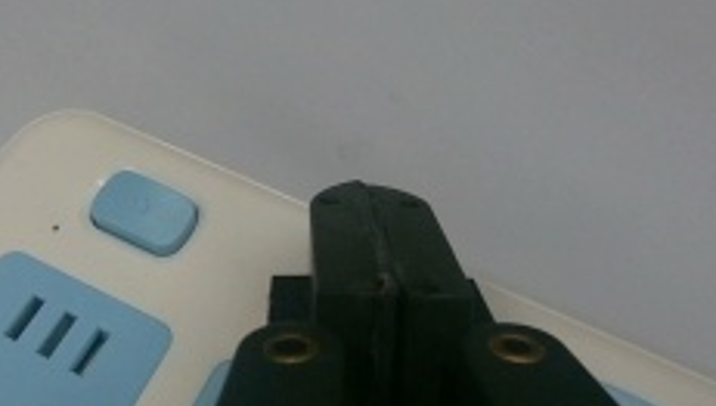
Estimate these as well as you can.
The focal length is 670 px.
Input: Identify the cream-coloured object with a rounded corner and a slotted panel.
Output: It looks like a power strip.
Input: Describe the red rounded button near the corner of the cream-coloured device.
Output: The rounded button there is light blue, not red.
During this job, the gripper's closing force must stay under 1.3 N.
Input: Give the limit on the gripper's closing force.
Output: The closing force must stay under 1.3 N.
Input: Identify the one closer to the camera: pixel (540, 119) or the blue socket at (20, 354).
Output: the blue socket at (20, 354)
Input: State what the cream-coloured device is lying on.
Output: On a plain grey surface.
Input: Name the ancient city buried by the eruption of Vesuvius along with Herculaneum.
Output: Pompeii.
